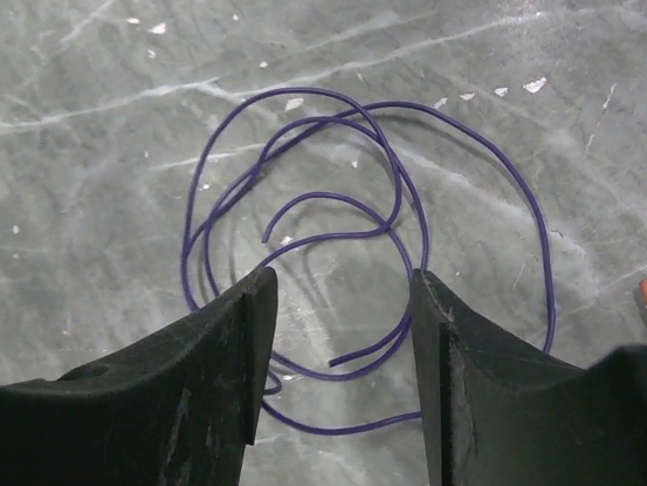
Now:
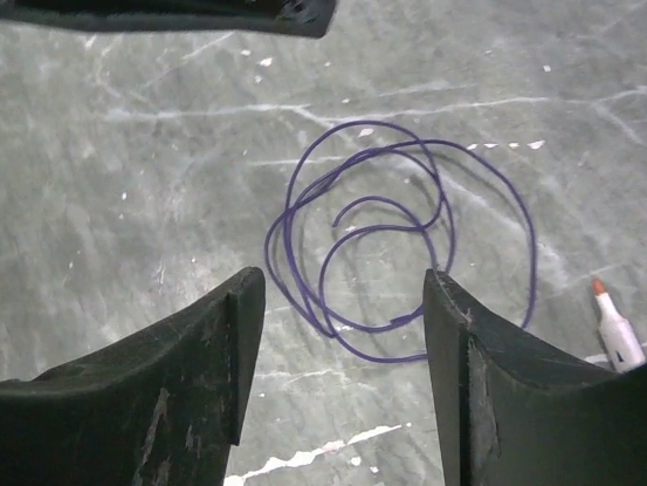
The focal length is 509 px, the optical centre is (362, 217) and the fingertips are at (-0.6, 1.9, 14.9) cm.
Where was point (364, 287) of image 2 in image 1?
[312, 320]
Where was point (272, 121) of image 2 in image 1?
[174, 107]
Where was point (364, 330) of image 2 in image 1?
[319, 378]
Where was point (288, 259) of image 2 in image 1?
[212, 290]
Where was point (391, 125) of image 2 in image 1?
[325, 93]
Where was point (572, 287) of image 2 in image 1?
[609, 293]
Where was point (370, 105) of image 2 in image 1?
[295, 66]
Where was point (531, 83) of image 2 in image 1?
out of view
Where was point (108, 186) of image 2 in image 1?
out of view
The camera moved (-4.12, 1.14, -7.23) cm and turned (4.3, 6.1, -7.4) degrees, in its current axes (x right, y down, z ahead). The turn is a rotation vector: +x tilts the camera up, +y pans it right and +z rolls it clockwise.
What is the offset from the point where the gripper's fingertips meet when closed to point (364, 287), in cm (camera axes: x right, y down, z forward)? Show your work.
Match in image 1: (312, 320)
Lens distortion: small
Corrected for the turn = (312, 320) rotated by (-4.3, -6.1, 7.4) degrees = (239, 351)
Shift in x = 239 − 364 = -125 px
Pixels from centre = 239 − 362 = -123 px
Depth = (focal length × move right − pixels from centre × move ahead) ÷ shift = (509 × (-4.12) − (-123) × (-7.23)) ÷ (-125) = (-2097.08 − 889.29) ÷ (-125) = -2986.37 ÷ (-125) = 23.9 cm
Right of the camera = (x − centre x) × depth ÷ focal length = (364 − 362) × 23.9 ÷ 509 = 0.1 cm
Down from the camera = (y − centre y) × depth ÷ focal length = (287 − 217) × 23.9 ÷ 509 = 3.3 cm
From the fingertips = (right, down, depth) − fingertips = (0.1, 3.3, 23.9) − (-0.6, 1.9, 14.9) = (0.7, 1.4, 9.0) cm
Is that point where the fingertips would close? no
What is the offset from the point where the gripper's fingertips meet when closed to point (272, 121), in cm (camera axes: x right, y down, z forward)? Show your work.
Match in image 1: (174, 107)
Lens distortion: small
Corrected for the turn = (174, 107) rotated by (-4.3, -6.1, 7.4) degrees = (127, 115)
Shift in x = 127 − 272 = -145 px
Pixels from centre = 127 − 362 = -235 px
Depth = (focal length × move right − pixels from centre × move ahead) ÷ shift = (509 × (-4.12) − (-235) × (-7.23)) ÷ (-145) = (-2097.08 − 1699.05) ÷ (-145) = -3796.13 ÷ (-145) = 26.2 cm
Right of the camera = (x − centre x) × depth ÷ focal length = (272 − 362) × 26.2 ÷ 509 = -4.6 cm
Down from the camera = (y − centre y) × depth ÷ focal length = (121 − 217) × 26.2 ÷ 509 = -4.9 cm
From the fingertips = (right, down, depth) − fingertips = (-4.6, -4.9, 26.2) − (-0.6, 1.9, 14.9) = (-4.0, -6.8, 11.3) cm
Is that point where the fingertips would close? no
